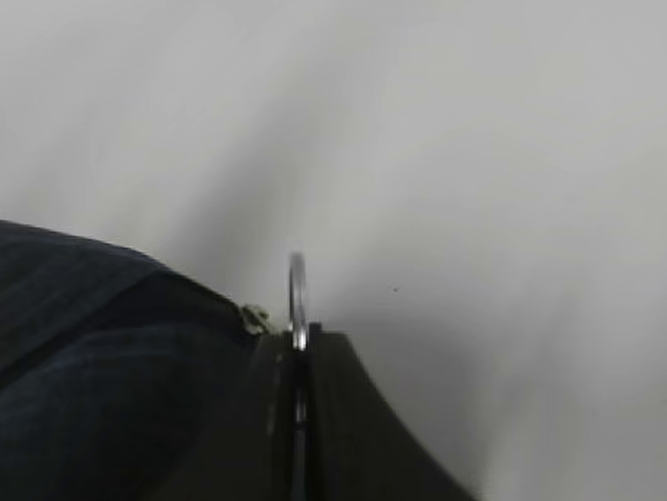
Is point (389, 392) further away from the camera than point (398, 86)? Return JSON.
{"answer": false}
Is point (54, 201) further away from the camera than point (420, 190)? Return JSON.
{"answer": true}
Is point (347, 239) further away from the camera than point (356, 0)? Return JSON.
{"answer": false}
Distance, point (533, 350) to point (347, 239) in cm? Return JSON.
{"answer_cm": 8.8}
